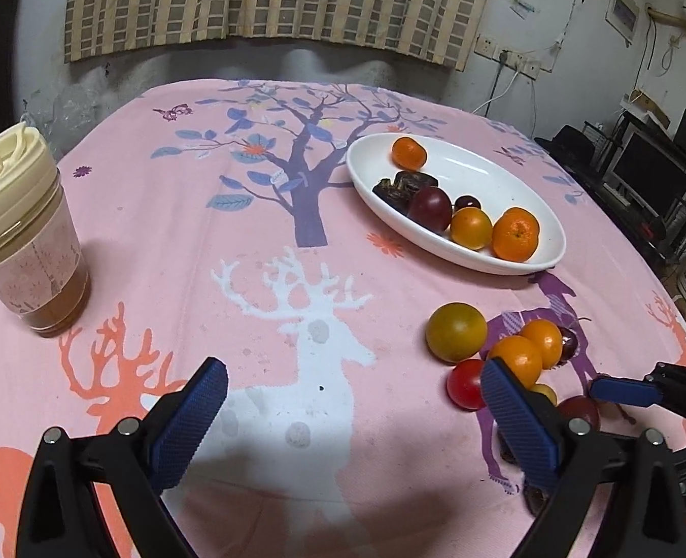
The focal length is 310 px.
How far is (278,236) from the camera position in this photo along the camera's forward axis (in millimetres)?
242

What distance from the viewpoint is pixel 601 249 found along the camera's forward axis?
33.8cm

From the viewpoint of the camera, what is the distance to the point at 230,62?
81.5 centimetres

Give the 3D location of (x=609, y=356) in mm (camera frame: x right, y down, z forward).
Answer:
(254, 76, 211)

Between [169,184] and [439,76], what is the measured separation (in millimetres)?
1100

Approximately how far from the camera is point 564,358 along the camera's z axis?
19.3 cm

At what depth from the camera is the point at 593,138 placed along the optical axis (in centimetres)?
102.9

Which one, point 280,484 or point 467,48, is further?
point 467,48

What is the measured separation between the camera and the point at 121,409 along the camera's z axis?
0.412ft

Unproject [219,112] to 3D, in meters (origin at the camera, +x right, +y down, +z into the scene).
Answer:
(-0.189, -0.250, 0.397)

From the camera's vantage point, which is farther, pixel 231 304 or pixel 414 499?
pixel 231 304

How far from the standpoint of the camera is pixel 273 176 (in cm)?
30.1

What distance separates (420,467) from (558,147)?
4.535 feet

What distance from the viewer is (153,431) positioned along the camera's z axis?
0.212ft

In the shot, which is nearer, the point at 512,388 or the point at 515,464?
the point at 512,388

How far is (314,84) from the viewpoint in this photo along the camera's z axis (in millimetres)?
565

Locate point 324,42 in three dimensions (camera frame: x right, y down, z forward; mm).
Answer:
(-68, -787, 825)

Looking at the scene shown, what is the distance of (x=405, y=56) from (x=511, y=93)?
0.50 m

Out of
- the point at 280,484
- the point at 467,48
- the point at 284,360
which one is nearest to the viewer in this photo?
the point at 280,484

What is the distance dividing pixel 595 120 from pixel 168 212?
71.74 inches

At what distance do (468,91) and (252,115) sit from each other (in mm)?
1009

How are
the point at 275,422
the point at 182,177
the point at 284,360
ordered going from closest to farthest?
the point at 275,422, the point at 284,360, the point at 182,177

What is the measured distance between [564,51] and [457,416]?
5.102 ft
